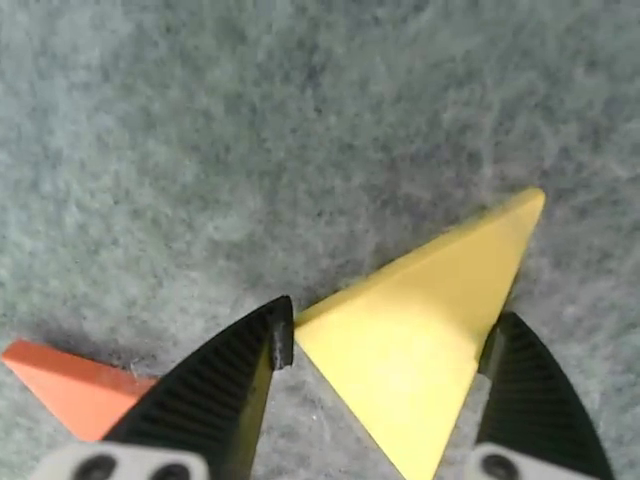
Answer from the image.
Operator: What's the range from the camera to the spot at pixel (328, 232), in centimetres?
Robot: 11.6
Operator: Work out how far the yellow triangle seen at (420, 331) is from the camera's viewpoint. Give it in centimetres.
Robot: 11.6
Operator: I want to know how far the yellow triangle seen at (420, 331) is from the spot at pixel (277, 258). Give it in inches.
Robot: 1.6
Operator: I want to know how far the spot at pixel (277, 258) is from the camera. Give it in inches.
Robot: 4.8
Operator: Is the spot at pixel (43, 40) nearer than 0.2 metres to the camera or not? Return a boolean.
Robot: True
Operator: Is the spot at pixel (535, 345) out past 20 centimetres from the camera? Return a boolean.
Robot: False
